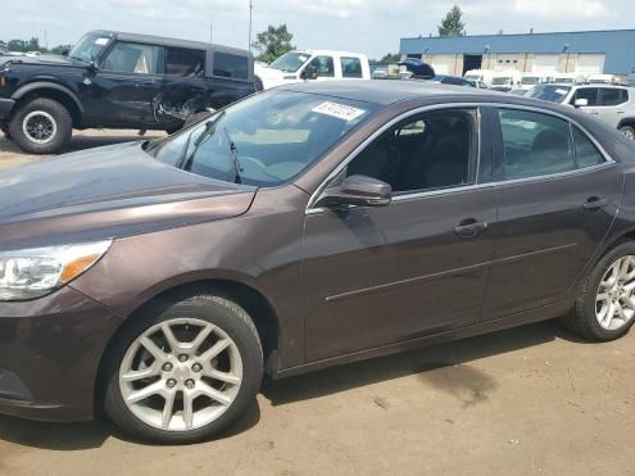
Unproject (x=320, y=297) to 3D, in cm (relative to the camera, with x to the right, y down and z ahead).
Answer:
(1, 28, 325)

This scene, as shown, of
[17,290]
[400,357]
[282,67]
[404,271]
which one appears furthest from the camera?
[282,67]

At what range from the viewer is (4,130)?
11.5 meters

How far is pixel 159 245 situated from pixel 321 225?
2.56ft

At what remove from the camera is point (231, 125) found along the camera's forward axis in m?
4.13

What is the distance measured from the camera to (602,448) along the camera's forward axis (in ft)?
10.9

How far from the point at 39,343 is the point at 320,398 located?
151 centimetres

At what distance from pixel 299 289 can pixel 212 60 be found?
9816 mm

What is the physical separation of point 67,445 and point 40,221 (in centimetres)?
101

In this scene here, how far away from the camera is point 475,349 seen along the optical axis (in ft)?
14.4

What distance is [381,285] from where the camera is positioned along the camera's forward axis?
3426 millimetres

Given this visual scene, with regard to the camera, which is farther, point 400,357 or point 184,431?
point 400,357

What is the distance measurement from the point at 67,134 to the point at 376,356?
9.10 m

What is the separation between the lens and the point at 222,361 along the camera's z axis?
3.13 metres

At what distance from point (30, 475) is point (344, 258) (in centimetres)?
166

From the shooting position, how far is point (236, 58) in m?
12.6

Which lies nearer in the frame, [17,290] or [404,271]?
[17,290]

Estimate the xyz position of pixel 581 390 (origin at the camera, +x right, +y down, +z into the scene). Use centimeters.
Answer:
(150, 87, 392)

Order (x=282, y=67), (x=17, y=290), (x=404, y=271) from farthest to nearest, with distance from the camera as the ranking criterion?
(x=282, y=67) → (x=404, y=271) → (x=17, y=290)

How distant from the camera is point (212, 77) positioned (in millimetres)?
12206

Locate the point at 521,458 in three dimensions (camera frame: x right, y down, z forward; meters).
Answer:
(0.95, 1.02, 3.19)

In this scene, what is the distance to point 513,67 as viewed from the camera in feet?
232

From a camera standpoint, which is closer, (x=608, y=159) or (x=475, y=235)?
(x=475, y=235)
